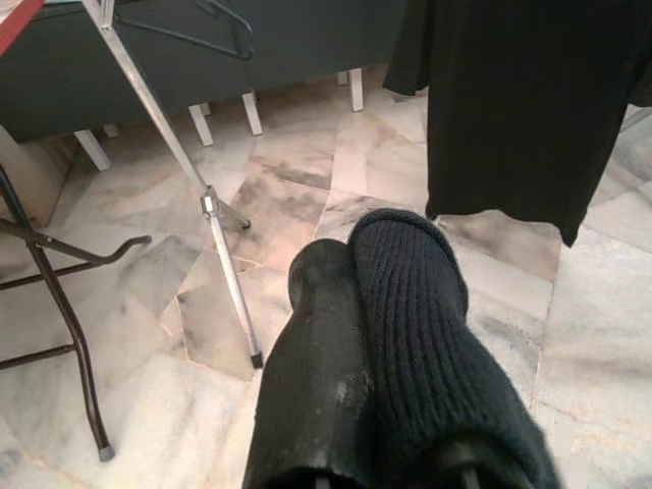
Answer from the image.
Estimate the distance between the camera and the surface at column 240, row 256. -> 111.6 centimetres
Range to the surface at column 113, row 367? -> 93.4 centimetres
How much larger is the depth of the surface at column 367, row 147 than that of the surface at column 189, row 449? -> 59.0 centimetres
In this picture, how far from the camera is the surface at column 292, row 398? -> 8.8 centimetres
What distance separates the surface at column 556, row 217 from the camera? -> 86.9 centimetres
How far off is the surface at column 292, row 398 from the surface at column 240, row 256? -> 105.1 centimetres
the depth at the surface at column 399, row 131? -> 142.2 centimetres
